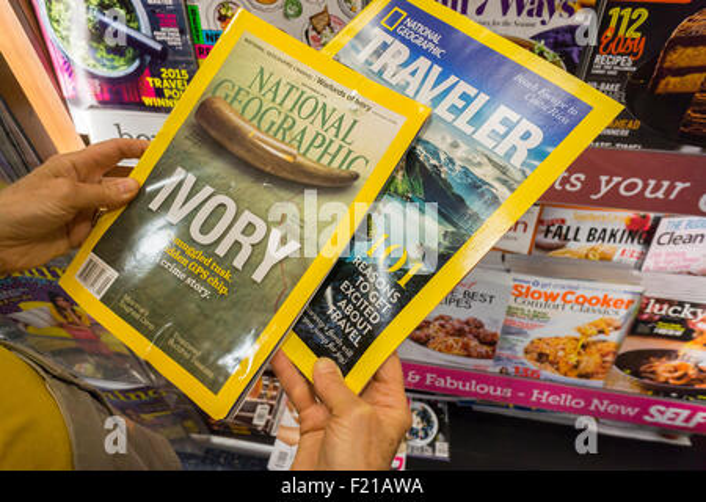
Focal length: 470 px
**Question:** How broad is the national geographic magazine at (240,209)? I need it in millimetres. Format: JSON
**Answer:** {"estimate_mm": 155}

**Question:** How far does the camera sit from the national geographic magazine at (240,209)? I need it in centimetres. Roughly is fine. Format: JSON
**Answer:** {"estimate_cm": 34}

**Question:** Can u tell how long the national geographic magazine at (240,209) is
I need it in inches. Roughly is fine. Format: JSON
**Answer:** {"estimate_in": 10}

